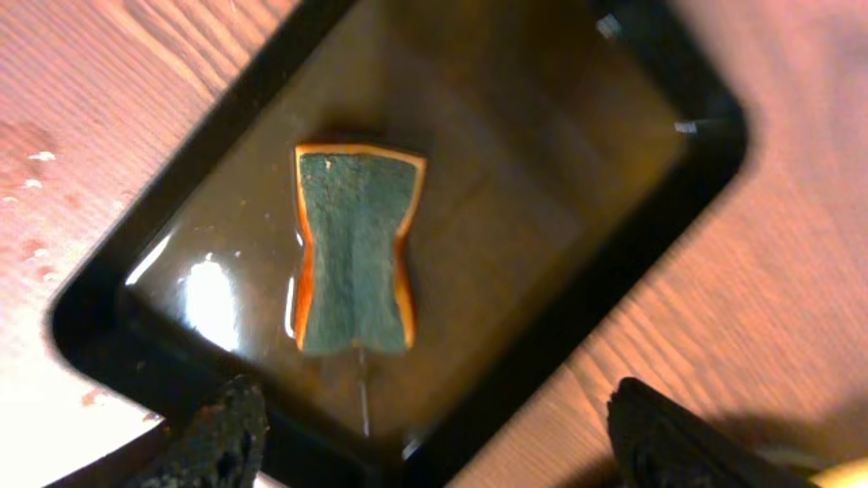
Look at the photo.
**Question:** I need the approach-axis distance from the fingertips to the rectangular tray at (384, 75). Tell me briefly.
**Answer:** Around 14.2 centimetres forward.

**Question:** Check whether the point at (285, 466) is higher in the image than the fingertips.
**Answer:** No.

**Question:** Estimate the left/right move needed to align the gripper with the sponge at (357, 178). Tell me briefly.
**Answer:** About 3.2 centimetres to the left, I think.

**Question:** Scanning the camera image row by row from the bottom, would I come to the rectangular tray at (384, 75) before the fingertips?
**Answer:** No.

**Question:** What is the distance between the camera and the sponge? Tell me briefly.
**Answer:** I'd say 18.2 centimetres.

